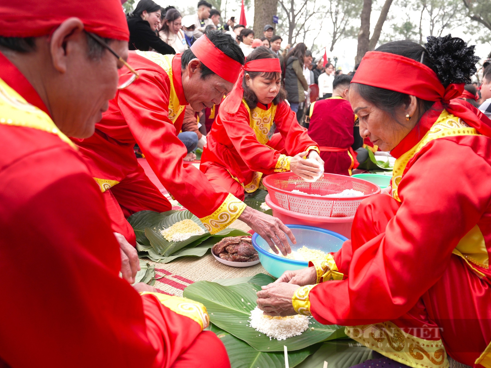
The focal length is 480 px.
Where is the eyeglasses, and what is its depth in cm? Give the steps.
Pixel: (122, 79)
Edges: (86, 30), (131, 83)
Span in pixels = √((131 − 86)² + (83 − 30)²) = 70 px
True span ≈ 11.8 cm
Depth = focal length × true span / span in pixels = 480 × 11.8 / 70 = 80.9 cm
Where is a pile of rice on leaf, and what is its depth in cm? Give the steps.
Pixel: (278, 324)
Edges: (248, 321), (308, 327)
Span in pixels = √((308 − 248)² + (327 − 321)²) = 60 px
True span ≈ 14.3 cm
Depth = focal length × true span / span in pixels = 480 × 14.3 / 60 = 114.4 cm
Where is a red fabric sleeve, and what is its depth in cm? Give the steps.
Pixel: (410, 239)
Edges: (338, 323), (479, 157)
Span in pixels = √((479 − 338)² + (323 − 157)²) = 218 px
True span ≈ 40.0 cm
Depth = focal length × true span / span in pixels = 480 × 40.0 / 218 = 88.1 cm
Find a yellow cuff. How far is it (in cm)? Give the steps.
Pixel: (184, 307)
Edges: (142, 291), (209, 320)
Span in pixels = √((209 − 142)² + (320 − 291)²) = 73 px
True span ≈ 13.7 cm
Depth = focal length × true span / span in pixels = 480 × 13.7 / 73 = 90.1 cm
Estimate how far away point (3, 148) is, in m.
0.53
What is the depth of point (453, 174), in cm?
86.0
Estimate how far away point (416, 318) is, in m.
0.96
